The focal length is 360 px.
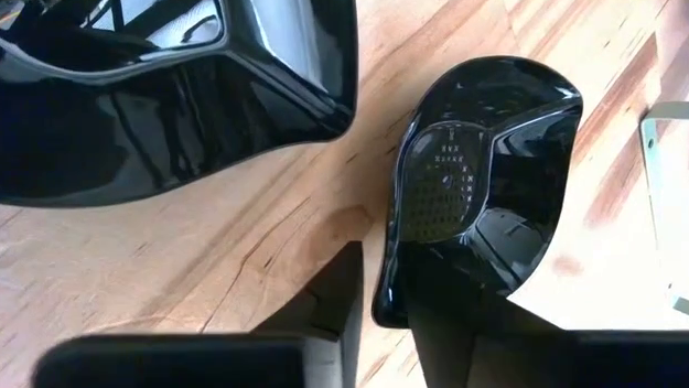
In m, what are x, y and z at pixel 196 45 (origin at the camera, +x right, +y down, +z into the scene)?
(-0.032, -0.032, 0.078)

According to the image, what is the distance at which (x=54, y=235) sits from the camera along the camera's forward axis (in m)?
0.076

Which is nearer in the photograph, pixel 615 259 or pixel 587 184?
pixel 587 184

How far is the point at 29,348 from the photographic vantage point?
0.078m

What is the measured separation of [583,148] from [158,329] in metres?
0.207

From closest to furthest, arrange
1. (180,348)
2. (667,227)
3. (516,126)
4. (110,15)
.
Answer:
(180,348) < (110,15) < (516,126) < (667,227)

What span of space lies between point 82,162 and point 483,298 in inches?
3.20

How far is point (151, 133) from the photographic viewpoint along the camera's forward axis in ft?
0.248

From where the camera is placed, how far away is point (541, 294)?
193 mm

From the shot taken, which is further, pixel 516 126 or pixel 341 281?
pixel 516 126

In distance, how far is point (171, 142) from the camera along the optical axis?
0.257 feet

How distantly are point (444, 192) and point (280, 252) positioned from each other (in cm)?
5.4

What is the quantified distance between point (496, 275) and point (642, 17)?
0.584ft

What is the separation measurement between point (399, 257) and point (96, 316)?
0.250ft

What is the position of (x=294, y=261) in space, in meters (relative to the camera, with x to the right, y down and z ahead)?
(-0.015, 0.020, 0.108)

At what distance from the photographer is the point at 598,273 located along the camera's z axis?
0.746 feet

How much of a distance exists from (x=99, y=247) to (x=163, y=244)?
0.042ft

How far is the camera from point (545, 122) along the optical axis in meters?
0.122

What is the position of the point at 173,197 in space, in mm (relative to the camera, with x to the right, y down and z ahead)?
(-41, 1, 87)

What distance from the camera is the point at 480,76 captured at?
11.0 cm

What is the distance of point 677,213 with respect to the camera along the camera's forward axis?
283 millimetres

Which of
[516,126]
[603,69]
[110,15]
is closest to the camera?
[110,15]

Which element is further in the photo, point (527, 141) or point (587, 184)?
point (587, 184)
